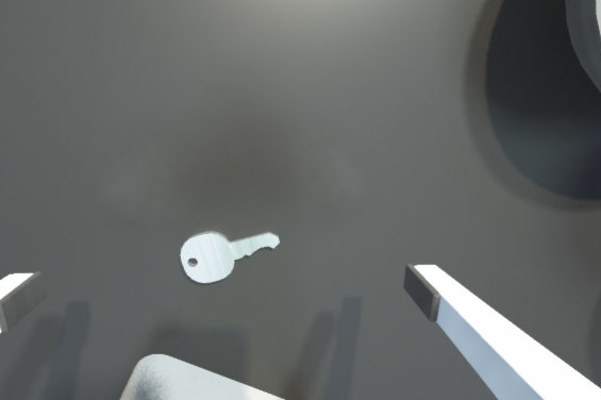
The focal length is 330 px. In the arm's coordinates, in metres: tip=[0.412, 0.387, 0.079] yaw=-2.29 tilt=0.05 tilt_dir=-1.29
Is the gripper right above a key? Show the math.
Key: at (219, 253)
Spot straight below the gripper: (232, 235)
Error right in the image ≈ -0.005 m
Error up in the image ≈ -0.006 m
Image right, in the arm's axes = (cos(yaw), sin(yaw)) = (cos(-2.29), sin(-2.29)) = (-0.659, -0.752)
Image up, in the arm's axes = (-sin(yaw), cos(yaw)) = (0.752, -0.659)
Move = error right · image right + error up · image up = -0.005 · (-0.659, -0.752) + (-0.006) · (0.752, -0.659) = (-0.001, 0.008) m
Target = tip + move = (0.412, 0.387) + (-0.001, 0.008) = (0.411, 0.395) m
Length of the move = √((-0.001)² + 0.008²) = 0.008 m
Lined up (within 0.02 m)? 0.008 < 0.02, so yes
